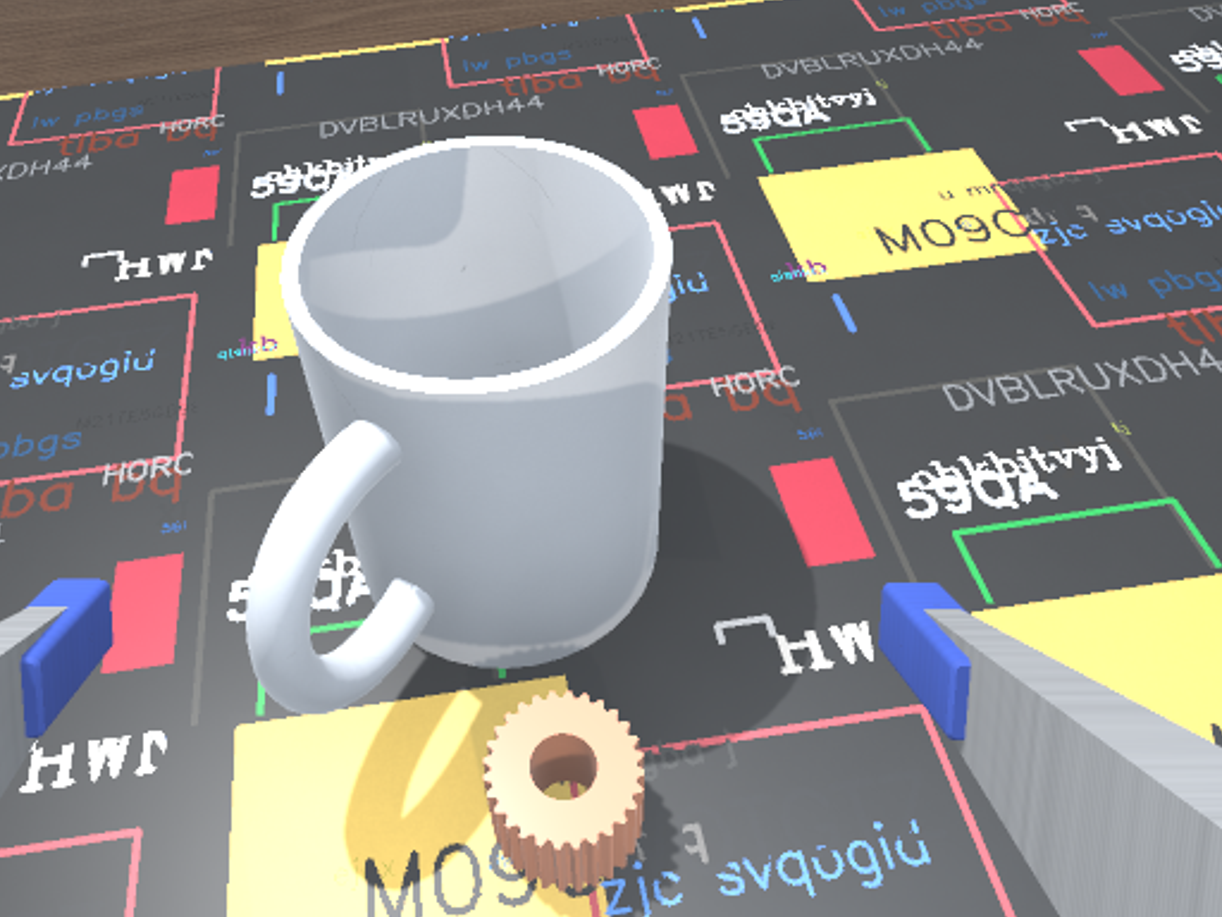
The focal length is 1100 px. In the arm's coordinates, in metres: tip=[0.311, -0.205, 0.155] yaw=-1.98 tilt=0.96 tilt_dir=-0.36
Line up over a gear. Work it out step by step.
Gear: at (554, 758)
Spot straight below the gripper: (522, 800)
Offset right in the image ~ 0.006 m
Offset up in the image ~ 0.011 m
Image right, in the arm's axes = (cos(yaw), sin(yaw)) = (cos(-1.98), sin(-1.98)) = (-0.398, -0.917)
Image up, in the arm's axes = (-sin(yaw), cos(yaw)) = (0.917, -0.398)
Move = offset right * image right + offset up * image up = 0.006 * (-0.398, -0.917) + 0.011 * (0.917, -0.398) = (0.008, -0.010) m
New position = tip + move = (0.311, -0.205) + (0.008, -0.010) = (0.319, -0.215) m
Length of the move = sqrt(0.008**2 + (-0.010)**2) = 0.013 m
Lined up before moving (within 0.02 m)? 0.013 < 0.02, so yes
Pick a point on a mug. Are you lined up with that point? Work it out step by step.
Mug: at (485, 464)
Spot straight below the gripper: (522, 800)
Offset right in the image ~ -0.003 m
Offset up in the image ~ 0.036 m
Image right, in the arm's axes = (cos(yaw), sin(yaw)) = (cos(-1.98), sin(-1.98)) = (-0.398, -0.917)
Image up, in the arm's axes = (-sin(yaw), cos(yaw)) = (0.917, -0.398)
Move = offset right * image right + offset up * image up = -0.003 * (-0.398, -0.917) + 0.036 * (0.917, -0.398) = (0.034, -0.012) m
New position = tip + move = (0.311, -0.205) + (0.034, -0.012) = (0.345, -0.217) m
Length of the move = sqrt(0.034**2 + (-0.012)**2) = 0.036 m
Lined up (within 0.02 m)? 0.036 >= 0.02, so no
